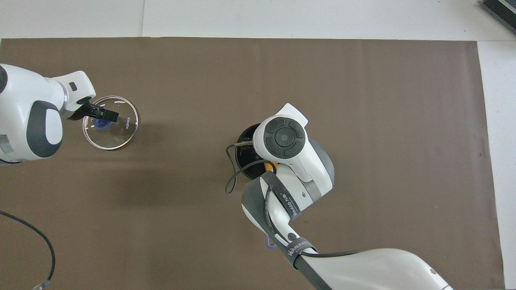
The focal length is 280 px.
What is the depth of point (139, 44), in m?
0.922
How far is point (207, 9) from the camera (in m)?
0.950
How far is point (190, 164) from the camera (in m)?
0.869
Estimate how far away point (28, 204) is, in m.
0.847
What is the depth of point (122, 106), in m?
0.888
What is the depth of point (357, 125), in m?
0.893
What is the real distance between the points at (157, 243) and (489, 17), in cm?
133.4
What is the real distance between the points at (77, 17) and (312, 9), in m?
0.804
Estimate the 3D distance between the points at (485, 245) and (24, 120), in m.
1.234
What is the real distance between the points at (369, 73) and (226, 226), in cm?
68.0
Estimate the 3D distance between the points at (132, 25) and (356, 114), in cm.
80.7
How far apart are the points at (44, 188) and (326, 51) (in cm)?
100.2
